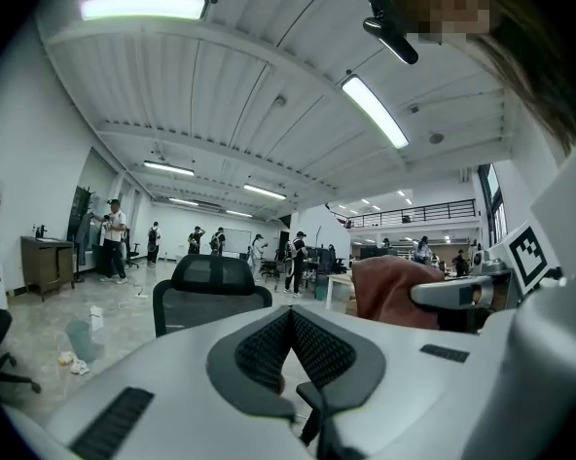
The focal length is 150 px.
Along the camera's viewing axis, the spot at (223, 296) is 59 cm out.
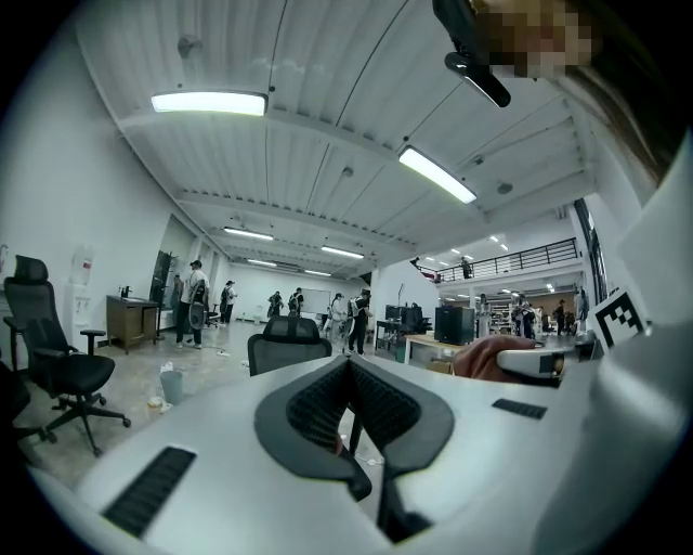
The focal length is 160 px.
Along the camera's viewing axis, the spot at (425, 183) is 208 cm out.
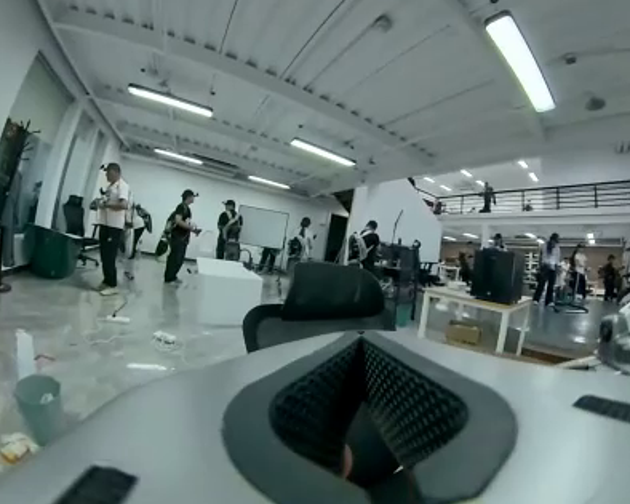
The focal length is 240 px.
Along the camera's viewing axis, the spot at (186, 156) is 504 cm out.
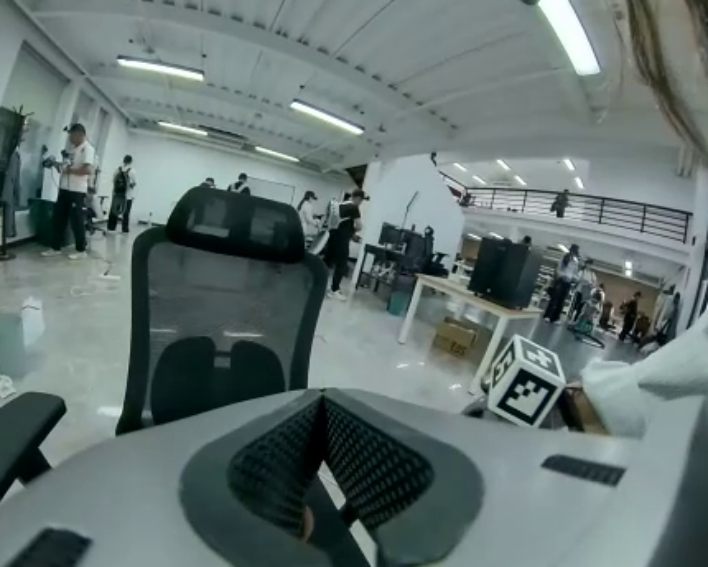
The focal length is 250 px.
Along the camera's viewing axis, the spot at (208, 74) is 266 cm out.
